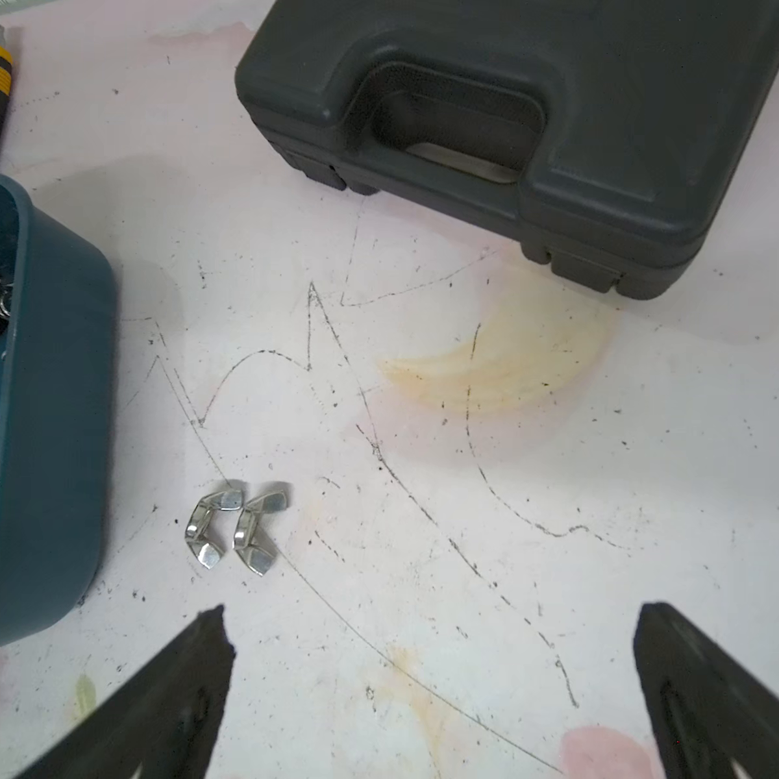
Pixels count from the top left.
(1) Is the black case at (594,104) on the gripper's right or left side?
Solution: right
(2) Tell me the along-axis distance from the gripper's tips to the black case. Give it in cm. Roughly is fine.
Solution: 13
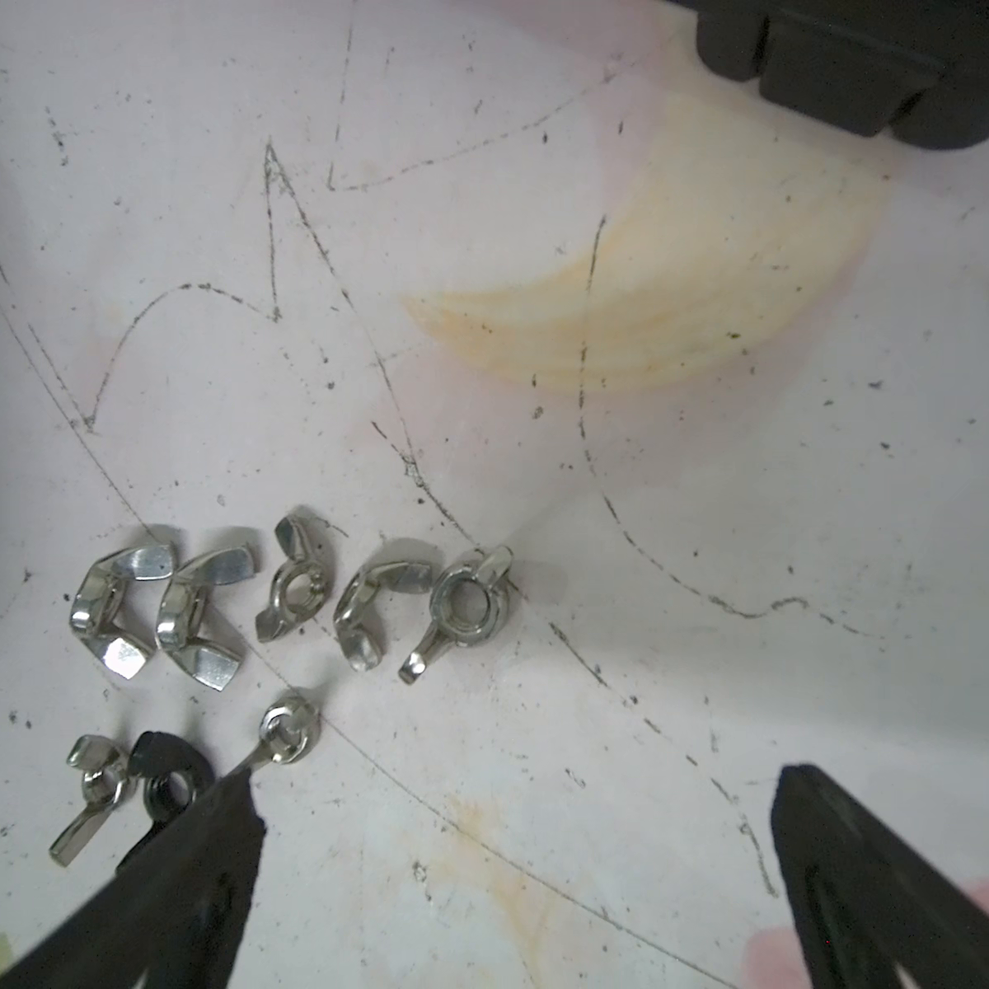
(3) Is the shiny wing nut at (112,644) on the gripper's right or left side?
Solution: left
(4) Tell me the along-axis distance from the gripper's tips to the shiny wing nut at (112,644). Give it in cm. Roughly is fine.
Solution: 6
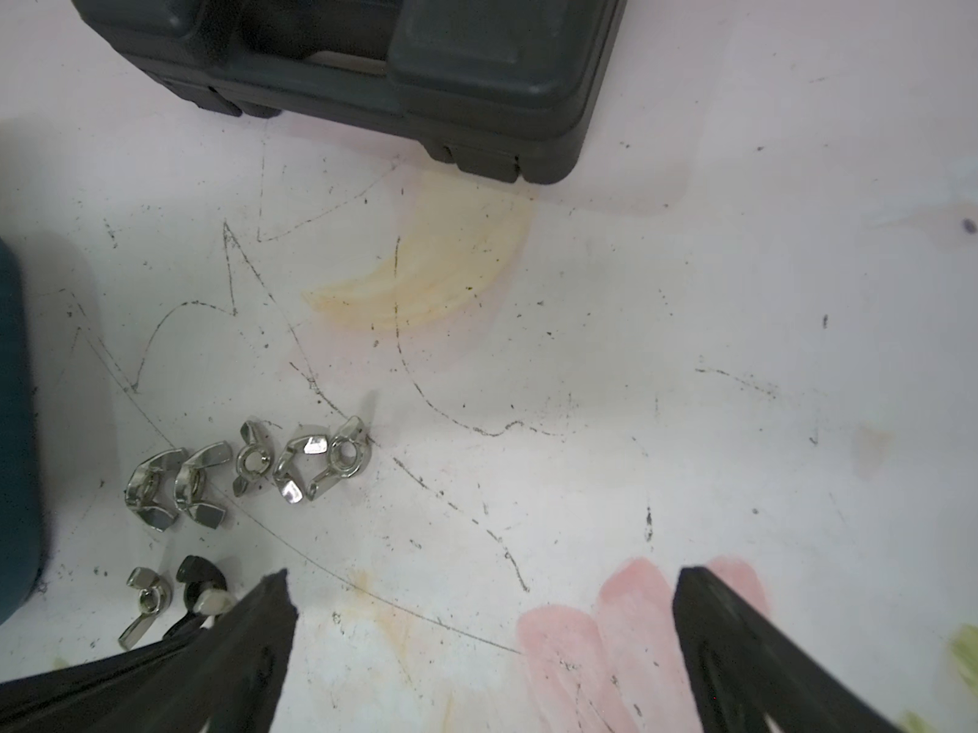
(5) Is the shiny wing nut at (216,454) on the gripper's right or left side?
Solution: left
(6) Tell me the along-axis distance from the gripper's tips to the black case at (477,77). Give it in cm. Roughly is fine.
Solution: 10
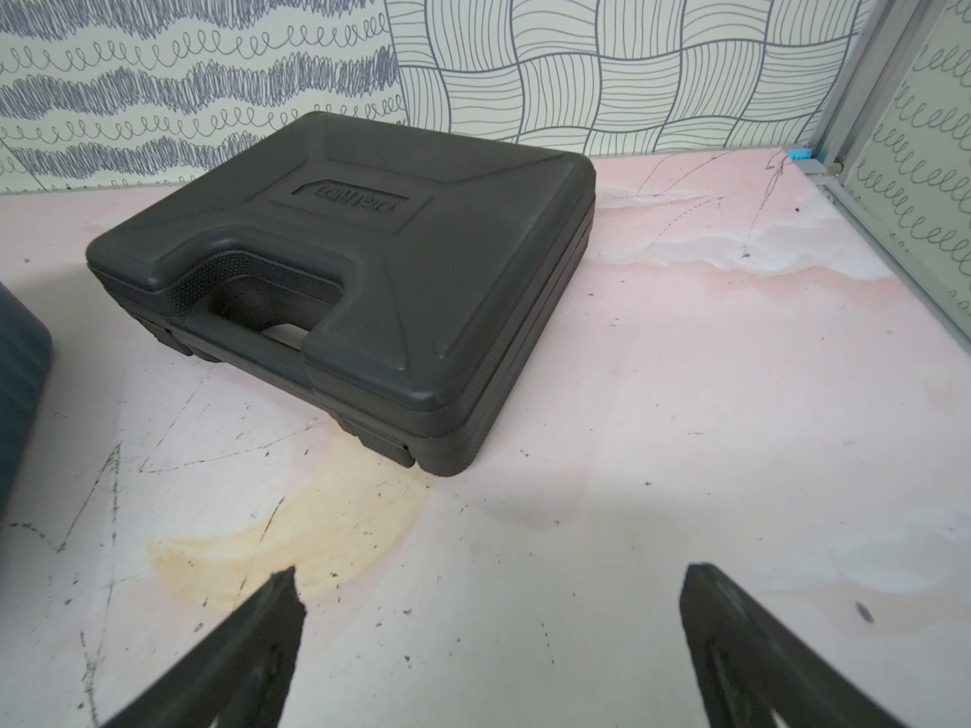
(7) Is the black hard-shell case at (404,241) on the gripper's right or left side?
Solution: left
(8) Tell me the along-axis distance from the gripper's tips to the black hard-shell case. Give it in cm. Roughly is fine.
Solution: 13
